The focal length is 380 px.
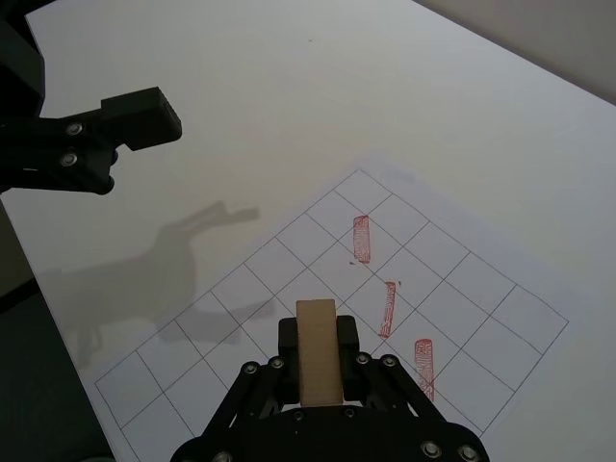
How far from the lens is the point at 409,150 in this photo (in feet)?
1.109

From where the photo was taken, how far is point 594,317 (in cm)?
25.7

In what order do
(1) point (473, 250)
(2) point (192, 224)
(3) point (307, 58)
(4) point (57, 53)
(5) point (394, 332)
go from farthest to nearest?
(4) point (57, 53)
(3) point (307, 58)
(2) point (192, 224)
(1) point (473, 250)
(5) point (394, 332)

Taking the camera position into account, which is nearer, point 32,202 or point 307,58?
point 32,202

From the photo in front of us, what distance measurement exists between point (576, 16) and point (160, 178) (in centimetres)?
39.5

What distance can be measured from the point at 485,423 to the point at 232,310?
0.183m

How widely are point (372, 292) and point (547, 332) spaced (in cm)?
12.0

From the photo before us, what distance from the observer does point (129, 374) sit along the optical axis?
264mm

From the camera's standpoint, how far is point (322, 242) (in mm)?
302

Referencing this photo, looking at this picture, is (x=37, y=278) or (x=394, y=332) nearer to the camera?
(x=394, y=332)

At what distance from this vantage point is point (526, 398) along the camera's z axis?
0.783 ft

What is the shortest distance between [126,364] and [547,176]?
1.176 feet

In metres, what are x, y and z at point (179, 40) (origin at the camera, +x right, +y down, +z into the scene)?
(-0.150, -0.226, 0.445)

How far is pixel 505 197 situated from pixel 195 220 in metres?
0.257

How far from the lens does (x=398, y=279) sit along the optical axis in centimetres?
28.2

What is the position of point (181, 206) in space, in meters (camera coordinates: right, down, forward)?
(-0.109, -0.022, 0.331)

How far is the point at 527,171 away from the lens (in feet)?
1.033

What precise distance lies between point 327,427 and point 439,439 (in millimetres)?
33

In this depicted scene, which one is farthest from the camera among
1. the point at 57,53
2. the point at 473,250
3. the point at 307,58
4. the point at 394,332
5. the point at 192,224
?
the point at 57,53

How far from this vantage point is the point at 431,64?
0.385 metres

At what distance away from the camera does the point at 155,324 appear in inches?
11.01

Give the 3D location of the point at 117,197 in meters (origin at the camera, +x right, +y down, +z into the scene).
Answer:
(-0.170, -0.030, 0.341)

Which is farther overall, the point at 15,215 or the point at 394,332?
the point at 15,215
